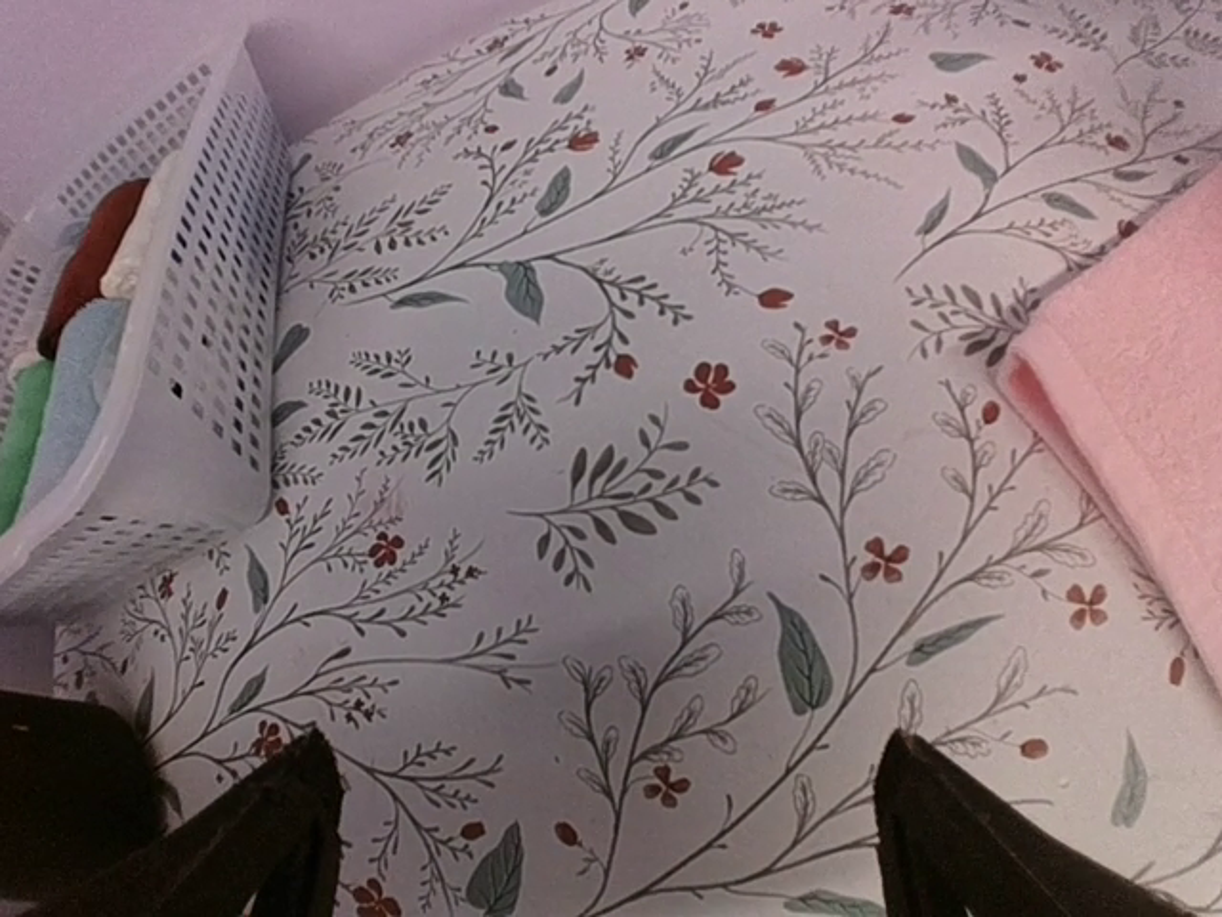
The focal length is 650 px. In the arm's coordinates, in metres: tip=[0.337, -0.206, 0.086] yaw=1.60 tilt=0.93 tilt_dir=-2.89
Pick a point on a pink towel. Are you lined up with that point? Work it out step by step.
Pink towel: at (1114, 371)
Where the gripper would land if it went straight down: (695, 762)
Offset right in the image ≈ 0.138 m
Offset up in the image ≈ 0.092 m
Image right, in the arm's axes = (cos(yaw), sin(yaw)) = (cos(1.60), sin(1.60)) = (-0.029, 1.000)
Image up, in the arm's axes = (-sin(yaw), cos(yaw)) = (-1.000, -0.029)
Move = offset right × image right + offset up × image up = 0.138 × (-0.029, 1.000) + 0.092 × (-1.000, -0.029) = (-0.096, 0.135) m
Target = tip + move = (0.337, -0.206) + (-0.096, 0.135) = (0.241, -0.071) m
Distance to move = √((-0.096)² + 0.135²) = 0.166 m
Lined up (within 0.02 m)? 0.166 ≥ 0.02, so no
